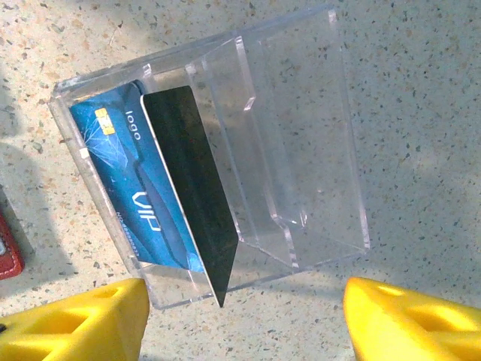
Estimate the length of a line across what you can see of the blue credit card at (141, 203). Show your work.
Actual size ~ 8.4 cm
Endpoints: (104, 92), (161, 264)
Apparent size = sqrt((161 - 104)**2 + (264 - 92)**2) = 181 px
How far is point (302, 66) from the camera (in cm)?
16.6
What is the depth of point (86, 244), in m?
0.16
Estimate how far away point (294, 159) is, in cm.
18.0
